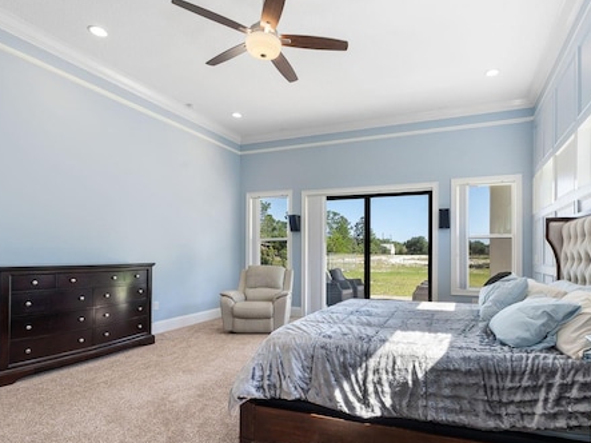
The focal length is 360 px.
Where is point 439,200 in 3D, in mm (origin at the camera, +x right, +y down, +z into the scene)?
(2118, -296, 4968)

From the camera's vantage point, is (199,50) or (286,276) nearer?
(199,50)

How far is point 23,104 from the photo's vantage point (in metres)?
3.83

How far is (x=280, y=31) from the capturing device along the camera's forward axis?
3538 millimetres

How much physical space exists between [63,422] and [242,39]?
3.46 m

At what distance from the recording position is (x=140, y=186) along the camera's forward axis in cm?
490

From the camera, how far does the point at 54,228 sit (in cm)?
399

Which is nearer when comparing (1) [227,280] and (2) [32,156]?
(2) [32,156]

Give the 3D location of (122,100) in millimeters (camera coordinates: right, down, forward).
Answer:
(-2036, -1432, 4736)

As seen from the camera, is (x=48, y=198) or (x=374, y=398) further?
(x=48, y=198)

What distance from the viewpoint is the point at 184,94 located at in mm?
5050

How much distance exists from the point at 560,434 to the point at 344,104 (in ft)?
14.8

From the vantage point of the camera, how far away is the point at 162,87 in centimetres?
491

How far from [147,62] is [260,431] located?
13.1ft

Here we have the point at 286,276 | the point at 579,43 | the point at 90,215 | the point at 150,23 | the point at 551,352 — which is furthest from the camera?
the point at 286,276

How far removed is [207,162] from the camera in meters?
5.98

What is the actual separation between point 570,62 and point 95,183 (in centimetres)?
492

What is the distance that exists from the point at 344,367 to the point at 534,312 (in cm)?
96

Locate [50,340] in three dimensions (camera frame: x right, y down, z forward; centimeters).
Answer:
(-218, 110, 349)

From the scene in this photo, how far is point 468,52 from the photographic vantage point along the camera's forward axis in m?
3.56

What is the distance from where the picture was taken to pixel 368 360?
5.36ft

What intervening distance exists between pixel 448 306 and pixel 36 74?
4.50m

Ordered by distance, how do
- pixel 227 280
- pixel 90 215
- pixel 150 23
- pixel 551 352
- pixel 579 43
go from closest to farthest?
pixel 551 352
pixel 579 43
pixel 150 23
pixel 90 215
pixel 227 280
